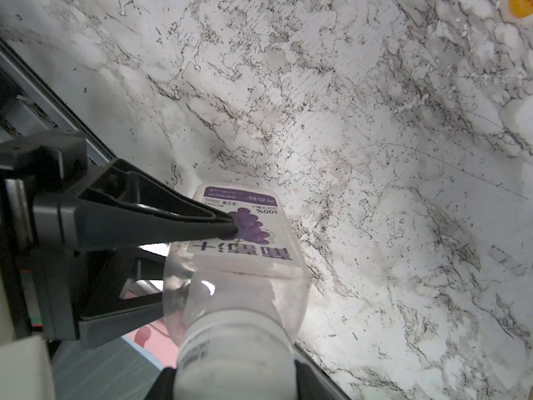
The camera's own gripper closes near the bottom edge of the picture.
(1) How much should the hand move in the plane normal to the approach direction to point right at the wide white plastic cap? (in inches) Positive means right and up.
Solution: (-0.1, +0.7)
